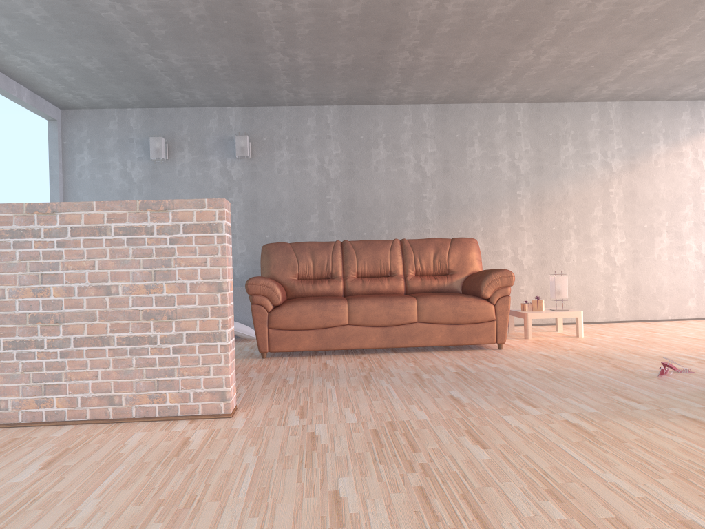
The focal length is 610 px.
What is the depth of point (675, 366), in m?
3.749
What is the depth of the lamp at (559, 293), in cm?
585.6
